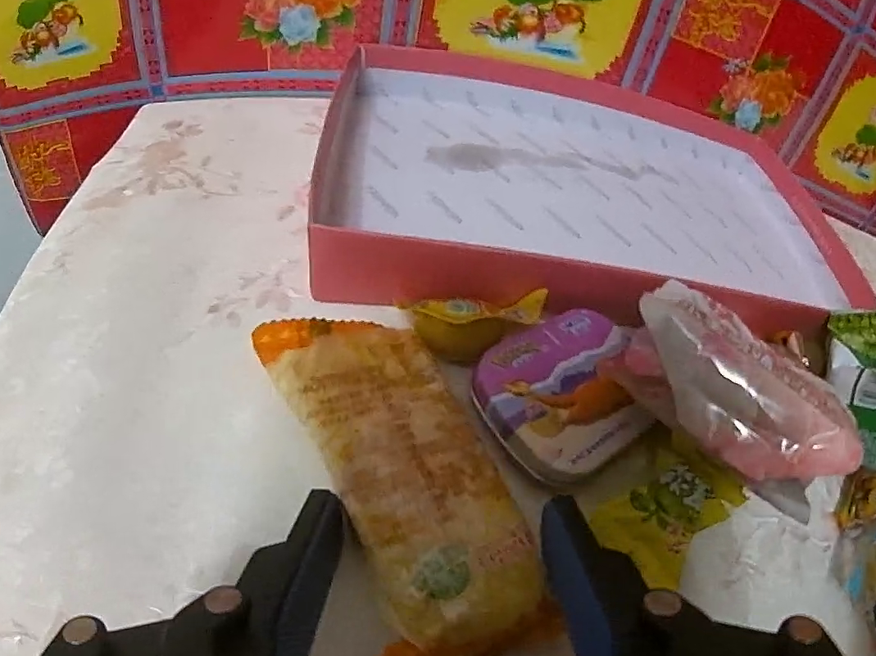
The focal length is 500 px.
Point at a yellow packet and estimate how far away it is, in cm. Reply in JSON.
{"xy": [460, 331], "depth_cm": 14.6}
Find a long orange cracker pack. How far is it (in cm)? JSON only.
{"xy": [438, 519], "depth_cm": 11.0}
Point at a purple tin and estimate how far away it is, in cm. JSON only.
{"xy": [560, 420], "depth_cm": 13.6}
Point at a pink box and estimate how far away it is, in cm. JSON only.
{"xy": [460, 176], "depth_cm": 22.0}
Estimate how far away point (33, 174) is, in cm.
26.0
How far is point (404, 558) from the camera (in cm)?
10.5
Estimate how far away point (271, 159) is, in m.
0.214
